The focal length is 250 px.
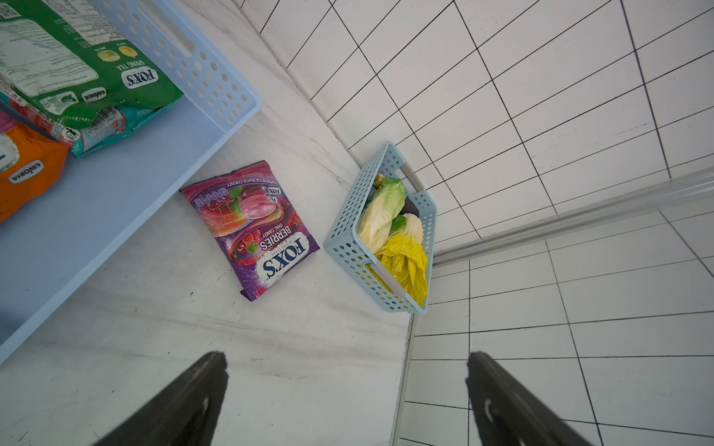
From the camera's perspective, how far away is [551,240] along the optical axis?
53.7cm

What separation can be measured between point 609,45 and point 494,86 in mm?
147

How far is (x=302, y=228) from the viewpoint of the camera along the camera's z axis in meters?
0.39

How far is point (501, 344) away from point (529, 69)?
1.492ft

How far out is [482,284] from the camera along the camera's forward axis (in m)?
0.59

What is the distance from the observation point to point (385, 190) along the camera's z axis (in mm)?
475

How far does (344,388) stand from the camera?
0.38 meters

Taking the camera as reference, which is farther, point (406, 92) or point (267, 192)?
point (406, 92)

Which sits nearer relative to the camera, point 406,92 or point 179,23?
point 179,23

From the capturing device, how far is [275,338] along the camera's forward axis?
0.33 m

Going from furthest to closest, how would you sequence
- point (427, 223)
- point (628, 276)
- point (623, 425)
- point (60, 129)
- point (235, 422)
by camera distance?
point (427, 223) > point (628, 276) > point (623, 425) > point (235, 422) > point (60, 129)

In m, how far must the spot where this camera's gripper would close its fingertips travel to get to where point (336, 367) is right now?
0.32

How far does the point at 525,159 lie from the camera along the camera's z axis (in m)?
0.49

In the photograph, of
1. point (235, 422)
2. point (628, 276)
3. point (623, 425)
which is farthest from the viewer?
point (628, 276)

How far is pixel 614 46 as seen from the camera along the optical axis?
14.41 inches

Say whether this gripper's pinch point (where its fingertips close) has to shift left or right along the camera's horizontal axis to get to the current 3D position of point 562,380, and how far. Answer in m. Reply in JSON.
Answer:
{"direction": "right", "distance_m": 0.325}

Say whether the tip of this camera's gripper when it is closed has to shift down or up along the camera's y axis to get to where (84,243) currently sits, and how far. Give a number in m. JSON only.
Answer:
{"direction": "up", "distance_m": 0.033}

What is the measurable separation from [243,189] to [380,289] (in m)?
0.27

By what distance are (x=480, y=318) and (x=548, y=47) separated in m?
0.47

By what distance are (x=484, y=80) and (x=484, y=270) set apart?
39.1 centimetres

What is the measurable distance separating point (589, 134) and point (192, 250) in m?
0.65

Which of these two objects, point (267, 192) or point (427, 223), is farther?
point (427, 223)

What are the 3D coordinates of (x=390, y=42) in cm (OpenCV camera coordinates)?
(8.2, -31.2, 46.2)

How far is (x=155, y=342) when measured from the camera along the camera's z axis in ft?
0.80

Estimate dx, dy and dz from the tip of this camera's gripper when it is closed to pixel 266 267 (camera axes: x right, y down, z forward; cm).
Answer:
(-10.4, 0.2, 22.7)

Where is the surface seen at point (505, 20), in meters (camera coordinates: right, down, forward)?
(0.250, -0.297, 0.391)

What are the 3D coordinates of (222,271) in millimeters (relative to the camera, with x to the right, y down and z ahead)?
(-152, 56, 307)
